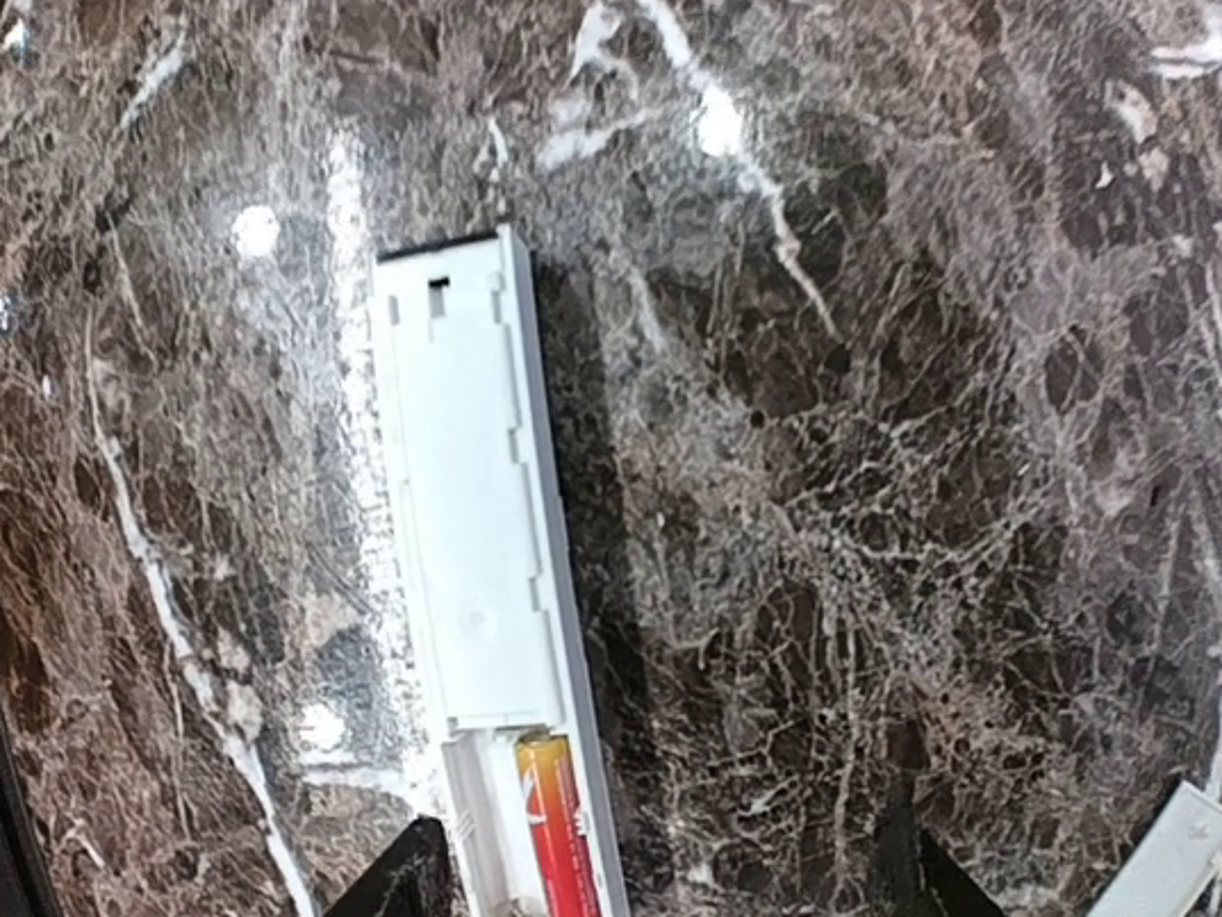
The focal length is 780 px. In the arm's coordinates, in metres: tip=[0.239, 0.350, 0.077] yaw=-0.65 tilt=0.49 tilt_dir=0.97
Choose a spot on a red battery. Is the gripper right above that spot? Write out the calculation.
Red battery: pixel (545, 756)
Going straight down, the gripper lands at: (669, 724)
Error right in the image ≈ -0.022 m
Error up in the image ≈ -0.001 m
Image right, in the arm's axes = (cos(yaw), sin(yaw)) = (cos(-0.65), sin(-0.65)) = (0.796, -0.605)
Image up, in the arm's axes = (-sin(yaw), cos(yaw)) = (0.605, 0.796)
Move = error right × image right + error up × image up = -0.022 × (0.796, -0.605) + (-0.001) × (0.605, 0.796) = (-0.018, 0.013) m
Target = tip + move = (0.239, 0.350) + (-0.018, 0.013) = (0.221, 0.363) m
Length of the move = √((-0.018)² + 0.013²) = 0.022 m
Lined up (within 0.02 m)? 0.022 ≥ 0.02, so no
